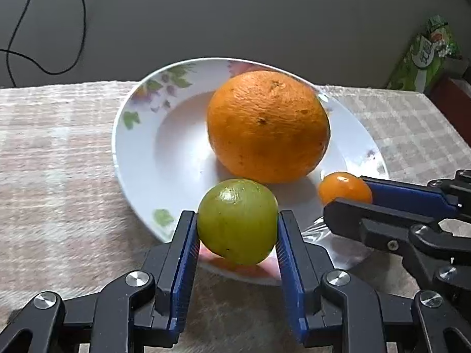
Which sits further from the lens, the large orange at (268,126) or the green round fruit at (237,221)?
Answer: large orange
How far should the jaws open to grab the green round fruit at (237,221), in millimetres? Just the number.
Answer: 30
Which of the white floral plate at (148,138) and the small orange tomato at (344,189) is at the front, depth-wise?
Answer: small orange tomato
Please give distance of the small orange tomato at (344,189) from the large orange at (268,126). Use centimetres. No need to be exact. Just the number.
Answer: 5
